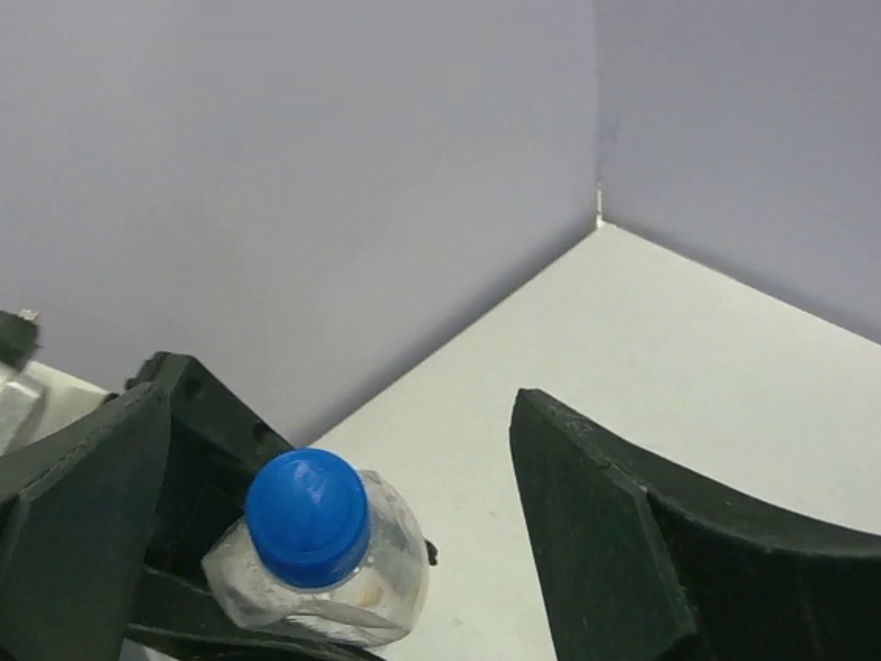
<question>Would rotating the camera to the right push the blue cap at pixel x=307, y=505 further from the centre of view?</question>
<answer>Yes.</answer>
<question>If you swept your gaze across the photo from one side edge to the other, which edge, right or left, should you start from to reach the blue cap at pixel x=307, y=505 as late as possible?</question>
<answer>Right.</answer>
